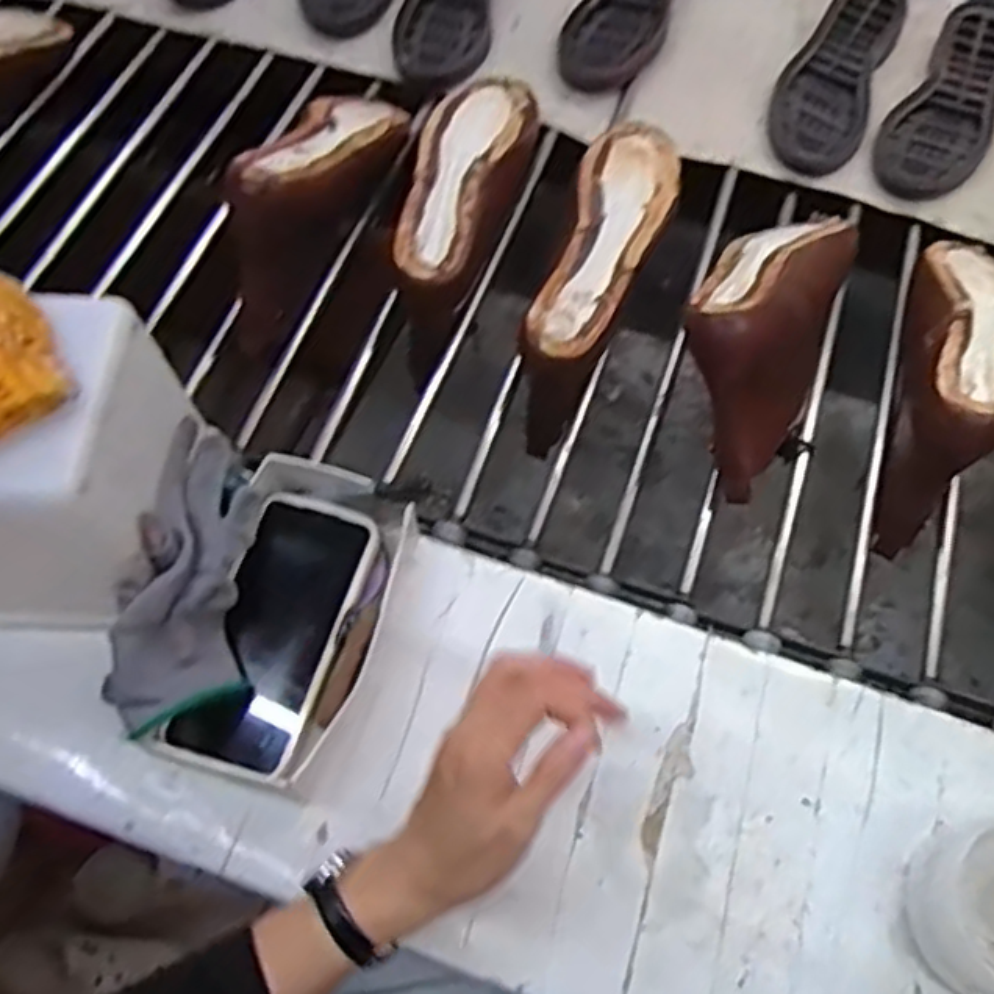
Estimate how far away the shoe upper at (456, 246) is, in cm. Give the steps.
Opposite edges: (519, 80), (417, 389)
True size ≈ 27.4 cm
Size in the image = √((519 - 417)² + (389 - 80)²) = 325 px
Focal length ≈ 910 px
Distance = focal length × true size / size in the image = 910 × 27.4 / 325 = 76.7 cm
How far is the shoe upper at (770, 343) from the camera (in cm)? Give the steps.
Opposite edges: (824, 217), (730, 502)
True size ≈ 22.8 cm
Size in the image = √((824 - 730)² + (502 - 217)²) = 300 px
Distance = focal length × true size / size in the image = 910 × 22.8 / 300 = 69.2 cm
